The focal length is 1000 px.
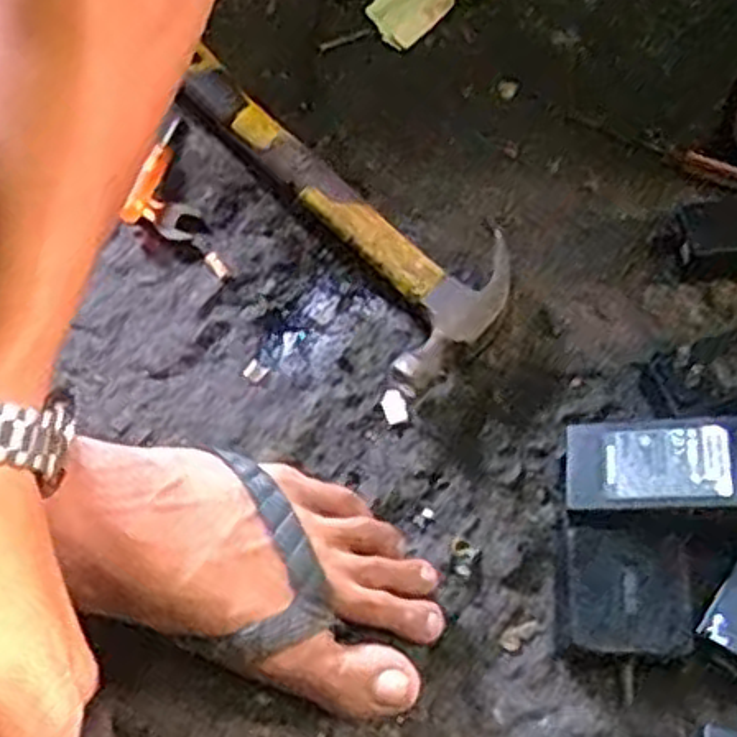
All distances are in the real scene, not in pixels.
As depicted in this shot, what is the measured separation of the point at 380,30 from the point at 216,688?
1.383 feet

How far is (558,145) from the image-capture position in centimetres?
60.3

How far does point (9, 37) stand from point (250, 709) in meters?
0.307

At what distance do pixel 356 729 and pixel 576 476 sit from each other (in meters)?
0.159

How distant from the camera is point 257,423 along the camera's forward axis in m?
0.540

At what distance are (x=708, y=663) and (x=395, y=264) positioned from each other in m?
0.260

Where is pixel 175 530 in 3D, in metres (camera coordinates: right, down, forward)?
(-0.082, 0.069, 0.436)

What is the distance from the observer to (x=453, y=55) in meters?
0.642

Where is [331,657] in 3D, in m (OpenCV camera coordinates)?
(-0.016, 0.127, 0.442)

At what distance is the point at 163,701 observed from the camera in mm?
462

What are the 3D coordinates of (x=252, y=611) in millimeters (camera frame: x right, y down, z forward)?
(-49, 105, 437)

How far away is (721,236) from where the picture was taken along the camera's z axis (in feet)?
1.809

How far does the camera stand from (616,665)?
45.6cm

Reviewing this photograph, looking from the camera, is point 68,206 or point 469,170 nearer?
point 68,206

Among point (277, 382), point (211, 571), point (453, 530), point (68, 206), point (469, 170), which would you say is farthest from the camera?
point (469, 170)

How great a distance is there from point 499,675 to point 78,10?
33.5 cm

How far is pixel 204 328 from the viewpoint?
22.36 inches

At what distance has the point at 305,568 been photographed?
0.453m

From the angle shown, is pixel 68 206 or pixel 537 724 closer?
pixel 68 206

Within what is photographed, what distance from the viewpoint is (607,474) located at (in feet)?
1.574

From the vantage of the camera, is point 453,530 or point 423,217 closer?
point 453,530

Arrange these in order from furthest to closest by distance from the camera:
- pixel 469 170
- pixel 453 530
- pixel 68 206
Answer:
pixel 469 170 > pixel 453 530 > pixel 68 206

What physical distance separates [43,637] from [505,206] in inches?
15.25
